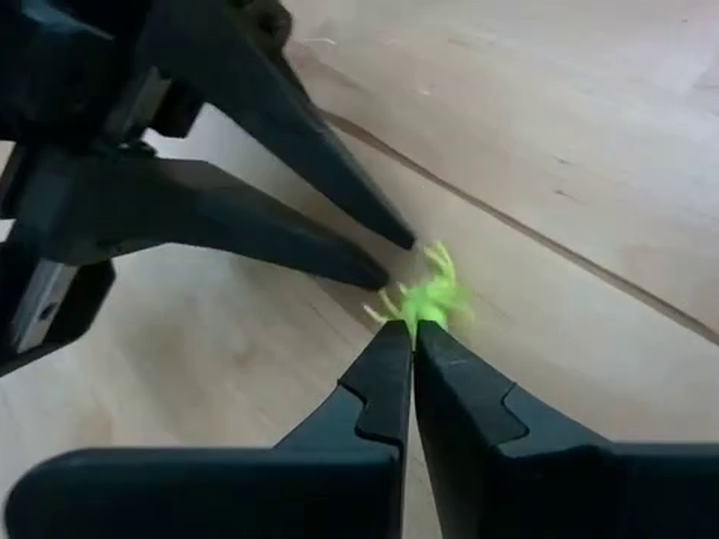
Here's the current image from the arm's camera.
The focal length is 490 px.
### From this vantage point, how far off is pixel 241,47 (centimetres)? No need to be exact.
I'd say 11 centimetres.

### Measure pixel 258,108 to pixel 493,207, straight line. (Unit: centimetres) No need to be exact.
About 6 centimetres, straight-line.

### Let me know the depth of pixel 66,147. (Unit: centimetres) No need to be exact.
I'd say 12 centimetres.

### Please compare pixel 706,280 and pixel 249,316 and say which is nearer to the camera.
Pixel 706,280.

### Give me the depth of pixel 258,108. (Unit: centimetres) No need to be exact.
The camera is 11 centimetres from pixel 258,108.

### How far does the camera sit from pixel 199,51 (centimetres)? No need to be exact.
11 centimetres or so.

